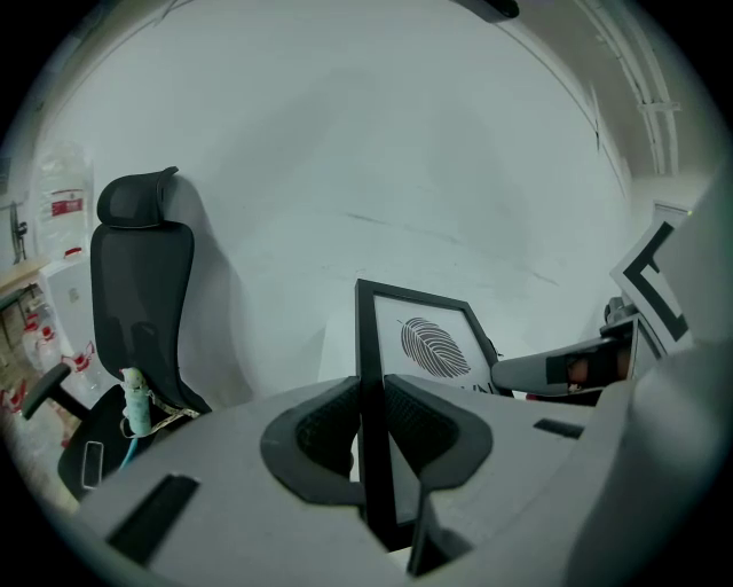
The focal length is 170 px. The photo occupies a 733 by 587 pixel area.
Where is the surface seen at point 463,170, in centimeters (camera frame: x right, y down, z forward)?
(26.9, -34.2, 38.9)

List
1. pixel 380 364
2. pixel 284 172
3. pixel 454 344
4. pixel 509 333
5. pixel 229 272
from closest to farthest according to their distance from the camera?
pixel 380 364 < pixel 454 344 < pixel 284 172 < pixel 229 272 < pixel 509 333

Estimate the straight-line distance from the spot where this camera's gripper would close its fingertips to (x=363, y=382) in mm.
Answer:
16

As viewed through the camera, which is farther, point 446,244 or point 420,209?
point 446,244

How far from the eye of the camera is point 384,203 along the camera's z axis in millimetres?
405

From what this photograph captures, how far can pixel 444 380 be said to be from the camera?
0.13 metres

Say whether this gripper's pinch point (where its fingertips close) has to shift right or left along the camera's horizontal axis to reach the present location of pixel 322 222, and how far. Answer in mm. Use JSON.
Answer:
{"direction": "left", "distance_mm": 119}

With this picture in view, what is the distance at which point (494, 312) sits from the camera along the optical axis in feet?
1.90

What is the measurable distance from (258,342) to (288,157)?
0.55 meters

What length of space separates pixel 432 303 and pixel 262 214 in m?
0.44

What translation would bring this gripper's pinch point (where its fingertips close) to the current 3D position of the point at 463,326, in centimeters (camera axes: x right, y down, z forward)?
(9.7, -1.6, 6.3)

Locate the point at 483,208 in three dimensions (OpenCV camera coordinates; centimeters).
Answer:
(35.2, -25.3, 43.3)

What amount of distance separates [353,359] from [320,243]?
30.0 cm

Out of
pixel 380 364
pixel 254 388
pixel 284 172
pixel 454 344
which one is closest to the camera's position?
pixel 380 364

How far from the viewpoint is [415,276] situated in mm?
485

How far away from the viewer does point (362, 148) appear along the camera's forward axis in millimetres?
351

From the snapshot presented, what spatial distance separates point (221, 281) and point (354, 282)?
0.40m

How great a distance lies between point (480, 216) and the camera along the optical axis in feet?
1.45

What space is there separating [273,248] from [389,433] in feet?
1.50

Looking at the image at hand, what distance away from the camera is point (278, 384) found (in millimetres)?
578

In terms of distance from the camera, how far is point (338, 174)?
0.37 metres

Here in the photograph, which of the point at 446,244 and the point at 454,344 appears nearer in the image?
the point at 454,344

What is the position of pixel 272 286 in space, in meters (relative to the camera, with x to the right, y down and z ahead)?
(-0.264, -0.017, 0.445)

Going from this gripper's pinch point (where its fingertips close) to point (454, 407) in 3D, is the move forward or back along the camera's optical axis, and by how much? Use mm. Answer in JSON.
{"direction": "back", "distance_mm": 45}

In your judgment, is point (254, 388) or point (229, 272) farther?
point (254, 388)

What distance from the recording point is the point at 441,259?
0.48 metres

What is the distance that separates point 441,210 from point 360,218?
22.4 centimetres
